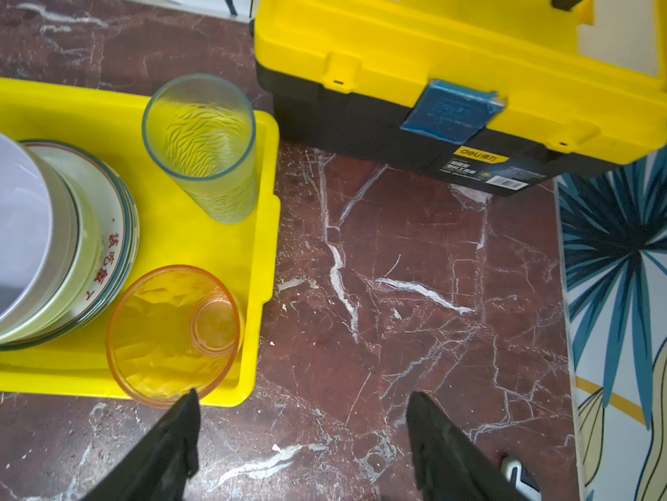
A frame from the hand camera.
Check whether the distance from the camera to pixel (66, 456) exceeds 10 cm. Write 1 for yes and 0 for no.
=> 1
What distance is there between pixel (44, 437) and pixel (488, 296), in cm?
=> 52.2 cm or so.
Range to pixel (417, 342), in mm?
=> Its depth is about 356 mm.
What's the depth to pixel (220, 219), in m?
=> It's roughly 0.303 m from the lens.
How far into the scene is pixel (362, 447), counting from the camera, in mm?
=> The camera is 322 mm from pixel (362, 447).
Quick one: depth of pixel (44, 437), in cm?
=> Estimated at 25.7 cm.
